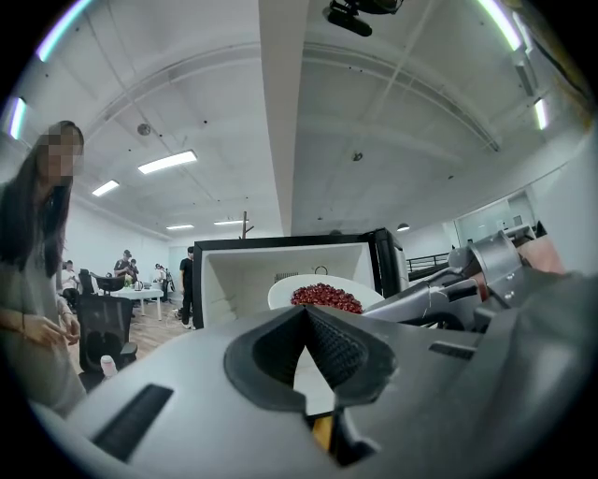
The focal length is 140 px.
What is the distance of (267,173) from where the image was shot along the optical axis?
3.37 m

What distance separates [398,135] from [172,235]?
8102 millimetres

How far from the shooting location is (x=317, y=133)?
2254 mm

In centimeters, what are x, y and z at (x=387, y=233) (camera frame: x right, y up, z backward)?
(18.8, 1.0, -27.9)

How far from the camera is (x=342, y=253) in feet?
1.13

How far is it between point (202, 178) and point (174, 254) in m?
3.65

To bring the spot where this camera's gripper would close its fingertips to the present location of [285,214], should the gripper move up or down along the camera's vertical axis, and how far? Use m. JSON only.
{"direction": "up", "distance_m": 0.476}

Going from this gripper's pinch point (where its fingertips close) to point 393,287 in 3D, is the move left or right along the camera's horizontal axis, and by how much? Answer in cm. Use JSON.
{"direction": "right", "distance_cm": 18.8}

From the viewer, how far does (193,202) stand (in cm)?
393.6

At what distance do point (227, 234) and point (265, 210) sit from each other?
182.8 cm

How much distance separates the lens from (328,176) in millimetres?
3409

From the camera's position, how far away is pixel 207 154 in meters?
2.44

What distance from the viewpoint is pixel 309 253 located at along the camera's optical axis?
0.32 metres

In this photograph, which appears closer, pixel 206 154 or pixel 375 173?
pixel 206 154

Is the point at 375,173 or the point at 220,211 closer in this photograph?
the point at 375,173

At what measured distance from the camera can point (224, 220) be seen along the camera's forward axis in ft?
16.87

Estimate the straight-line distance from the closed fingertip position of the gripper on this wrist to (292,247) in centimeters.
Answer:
18.5

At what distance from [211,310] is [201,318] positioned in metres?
0.03

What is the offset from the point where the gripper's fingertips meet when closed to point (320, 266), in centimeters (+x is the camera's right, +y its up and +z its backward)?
(6.1, -4.7, -38.4)

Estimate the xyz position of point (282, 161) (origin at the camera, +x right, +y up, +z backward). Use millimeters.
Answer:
(-173, 729, -1236)

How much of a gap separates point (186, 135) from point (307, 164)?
101.70 inches

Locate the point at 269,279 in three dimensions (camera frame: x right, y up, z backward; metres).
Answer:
(-0.106, -0.140, -0.460)

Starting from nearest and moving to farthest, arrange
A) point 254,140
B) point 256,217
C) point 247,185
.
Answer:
1. point 254,140
2. point 247,185
3. point 256,217

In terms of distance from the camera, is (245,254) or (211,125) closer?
(245,254)

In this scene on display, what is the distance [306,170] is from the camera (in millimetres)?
3193

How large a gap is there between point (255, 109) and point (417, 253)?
775.7 centimetres

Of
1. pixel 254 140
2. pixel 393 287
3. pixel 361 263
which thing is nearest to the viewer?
pixel 393 287
